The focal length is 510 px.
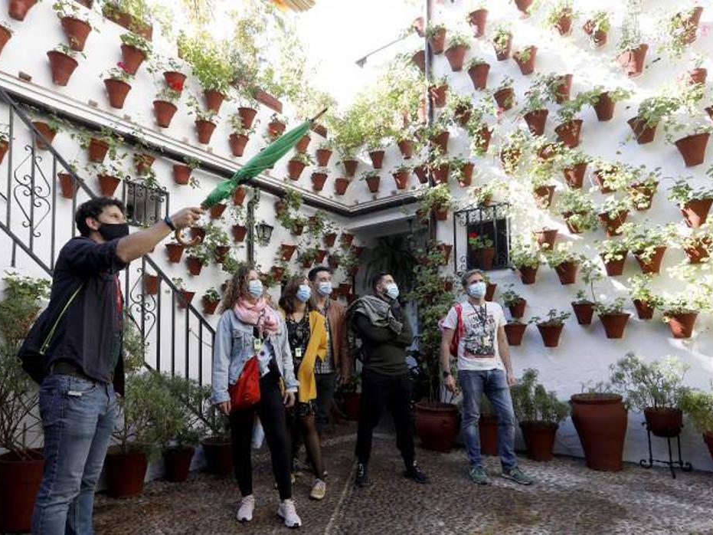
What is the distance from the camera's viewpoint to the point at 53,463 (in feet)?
6.93

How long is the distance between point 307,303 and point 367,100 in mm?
5114

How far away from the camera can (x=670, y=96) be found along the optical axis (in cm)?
574

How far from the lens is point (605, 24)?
6.23 meters

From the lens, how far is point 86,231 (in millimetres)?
2383

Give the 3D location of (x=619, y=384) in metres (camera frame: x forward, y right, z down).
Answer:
(5.67, 2.76, 1.23)

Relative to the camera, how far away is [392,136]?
8.37 meters

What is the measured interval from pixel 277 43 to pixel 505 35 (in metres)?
3.26

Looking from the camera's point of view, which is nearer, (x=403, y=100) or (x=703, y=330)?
(x=703, y=330)

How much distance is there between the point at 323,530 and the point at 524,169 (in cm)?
503

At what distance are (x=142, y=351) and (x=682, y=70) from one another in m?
6.21

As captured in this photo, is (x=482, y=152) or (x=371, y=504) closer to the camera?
(x=371, y=504)

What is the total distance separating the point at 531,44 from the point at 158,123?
15.9ft

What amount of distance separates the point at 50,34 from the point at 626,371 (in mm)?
6929

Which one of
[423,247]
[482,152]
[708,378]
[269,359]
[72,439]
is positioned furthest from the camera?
[423,247]

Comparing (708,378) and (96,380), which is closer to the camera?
(96,380)

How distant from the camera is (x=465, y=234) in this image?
7.26 metres

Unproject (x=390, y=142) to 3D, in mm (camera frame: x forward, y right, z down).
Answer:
(8526, 538, -2069)

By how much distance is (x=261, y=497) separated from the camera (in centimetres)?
402

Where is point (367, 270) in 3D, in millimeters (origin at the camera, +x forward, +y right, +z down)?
(9309, 189, 49)

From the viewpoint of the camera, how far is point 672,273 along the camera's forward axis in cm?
556

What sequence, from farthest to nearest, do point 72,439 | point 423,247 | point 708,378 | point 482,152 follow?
point 423,247 > point 482,152 > point 708,378 > point 72,439

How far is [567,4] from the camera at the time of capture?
6.45m
